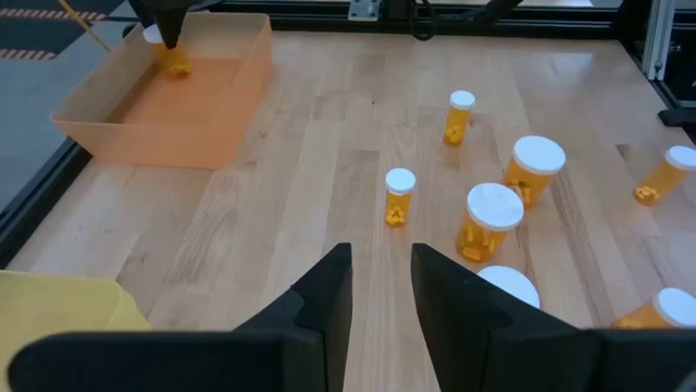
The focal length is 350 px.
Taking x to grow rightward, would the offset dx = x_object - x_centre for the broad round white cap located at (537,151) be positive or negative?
positive
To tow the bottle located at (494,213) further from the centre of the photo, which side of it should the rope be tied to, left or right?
right
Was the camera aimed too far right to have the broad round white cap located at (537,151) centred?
no
